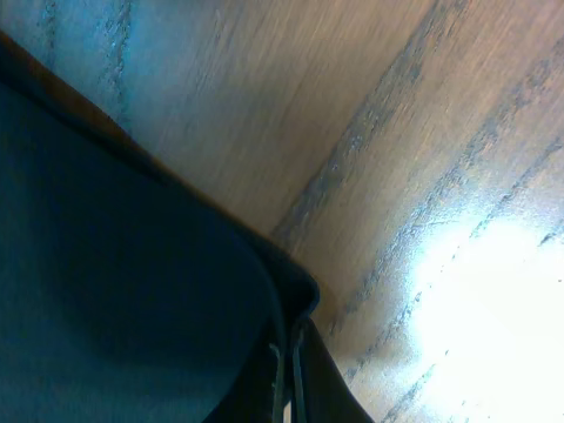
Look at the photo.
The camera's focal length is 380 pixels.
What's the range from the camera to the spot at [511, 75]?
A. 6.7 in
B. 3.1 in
B.
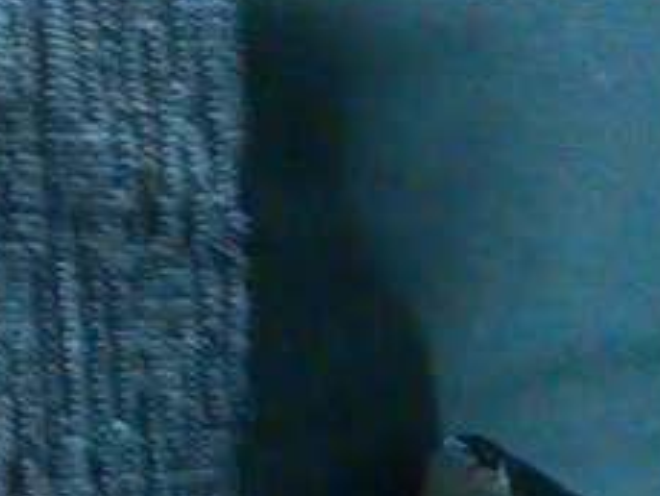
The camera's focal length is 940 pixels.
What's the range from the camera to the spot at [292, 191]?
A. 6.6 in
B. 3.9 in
B.
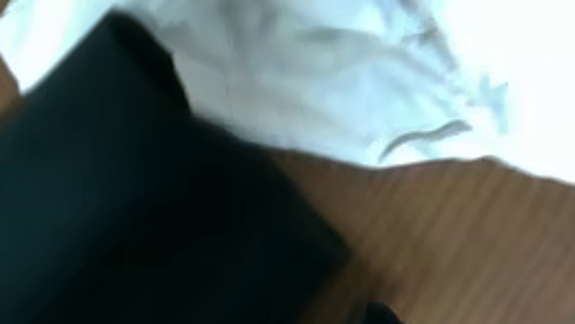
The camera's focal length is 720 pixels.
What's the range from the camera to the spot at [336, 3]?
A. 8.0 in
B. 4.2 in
A.
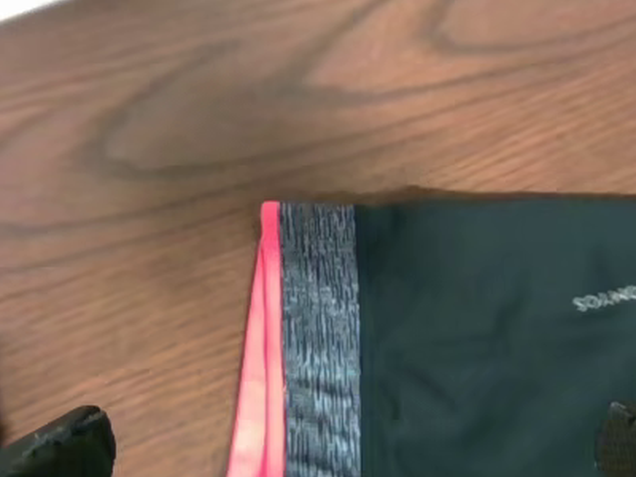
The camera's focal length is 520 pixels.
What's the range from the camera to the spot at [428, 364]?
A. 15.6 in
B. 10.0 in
B.
